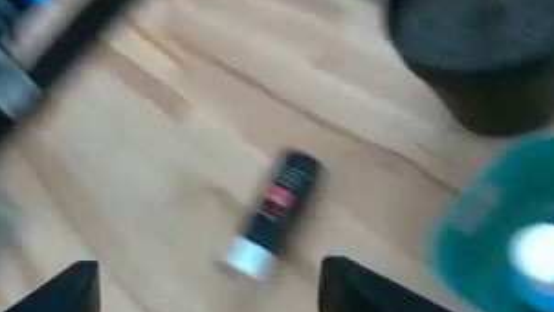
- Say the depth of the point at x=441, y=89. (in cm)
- ~38.6 cm.
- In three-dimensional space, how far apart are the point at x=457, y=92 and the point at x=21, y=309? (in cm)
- ~33.8 cm.
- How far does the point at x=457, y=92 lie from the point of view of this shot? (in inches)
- ~14.9 in.
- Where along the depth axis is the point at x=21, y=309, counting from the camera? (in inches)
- ~3.0 in.
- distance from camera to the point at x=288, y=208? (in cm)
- ~43.8 cm.
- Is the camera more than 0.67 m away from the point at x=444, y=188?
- No.
